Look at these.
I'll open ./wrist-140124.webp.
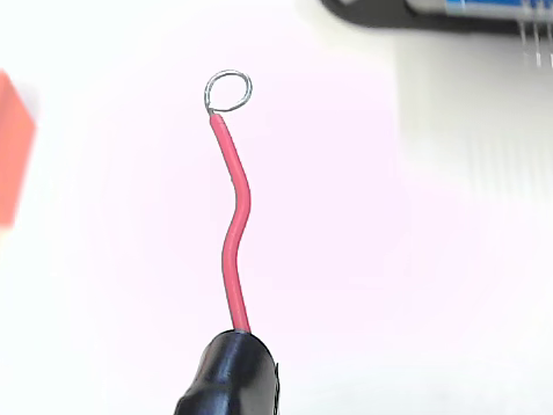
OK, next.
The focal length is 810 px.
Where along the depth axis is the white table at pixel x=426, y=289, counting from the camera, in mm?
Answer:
297
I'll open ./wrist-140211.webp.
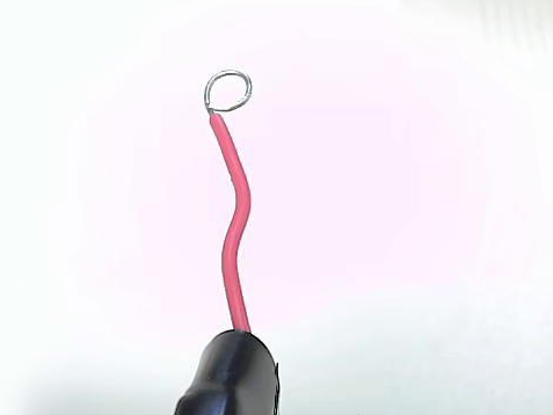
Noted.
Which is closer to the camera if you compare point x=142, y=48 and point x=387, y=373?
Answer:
point x=387, y=373
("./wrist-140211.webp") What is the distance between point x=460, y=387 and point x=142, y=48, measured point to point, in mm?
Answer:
162
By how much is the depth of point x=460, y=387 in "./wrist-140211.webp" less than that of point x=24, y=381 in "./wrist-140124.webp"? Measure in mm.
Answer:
71
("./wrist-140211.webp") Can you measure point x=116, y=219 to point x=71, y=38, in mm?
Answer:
80
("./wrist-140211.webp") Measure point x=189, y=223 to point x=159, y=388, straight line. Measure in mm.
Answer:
54
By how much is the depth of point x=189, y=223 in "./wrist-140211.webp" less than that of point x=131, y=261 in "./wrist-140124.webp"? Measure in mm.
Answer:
60
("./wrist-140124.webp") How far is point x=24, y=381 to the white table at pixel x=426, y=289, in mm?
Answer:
162
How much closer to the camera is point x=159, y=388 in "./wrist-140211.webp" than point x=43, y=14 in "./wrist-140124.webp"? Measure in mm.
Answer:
144
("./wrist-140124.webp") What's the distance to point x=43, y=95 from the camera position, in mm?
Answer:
353
